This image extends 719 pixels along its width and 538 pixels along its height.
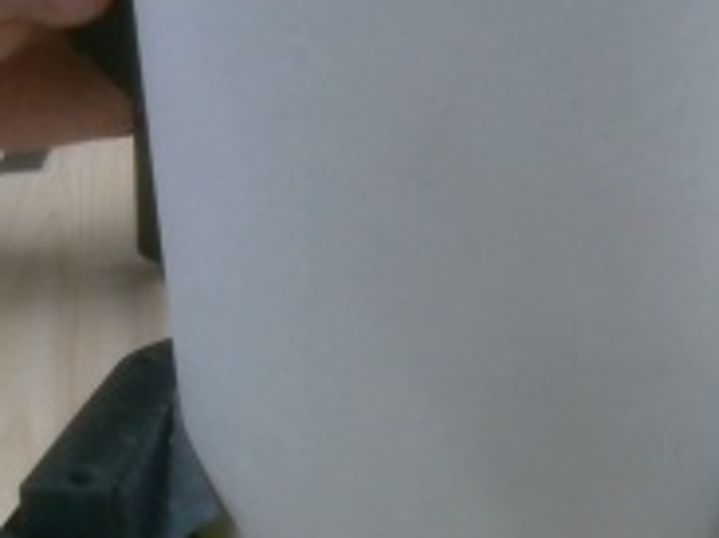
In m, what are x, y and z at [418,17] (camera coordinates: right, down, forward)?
(0.003, -0.014, 0.049)

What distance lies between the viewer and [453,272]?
54 mm

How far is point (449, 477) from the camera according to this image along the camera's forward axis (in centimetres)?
5.9

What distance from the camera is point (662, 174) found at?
5.3cm

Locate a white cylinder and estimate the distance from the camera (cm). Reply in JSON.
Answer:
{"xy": [465, 320], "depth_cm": 5.5}

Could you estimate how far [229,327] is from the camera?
0.203ft

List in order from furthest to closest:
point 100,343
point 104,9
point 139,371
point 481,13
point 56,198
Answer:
1. point 56,198
2. point 100,343
3. point 104,9
4. point 139,371
5. point 481,13

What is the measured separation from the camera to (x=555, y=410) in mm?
58

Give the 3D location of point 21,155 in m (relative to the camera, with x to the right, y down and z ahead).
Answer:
(-0.163, -0.054, 0.419)

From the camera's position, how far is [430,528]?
61mm

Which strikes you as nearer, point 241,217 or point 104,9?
point 241,217

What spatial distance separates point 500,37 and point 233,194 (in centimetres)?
2.0

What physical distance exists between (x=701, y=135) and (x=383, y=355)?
0.080 feet

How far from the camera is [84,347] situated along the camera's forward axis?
263 mm

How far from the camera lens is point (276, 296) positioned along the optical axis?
58mm

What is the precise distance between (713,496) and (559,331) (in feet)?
0.080

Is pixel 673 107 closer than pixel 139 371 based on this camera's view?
Yes

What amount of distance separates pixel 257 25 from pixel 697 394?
0.040m
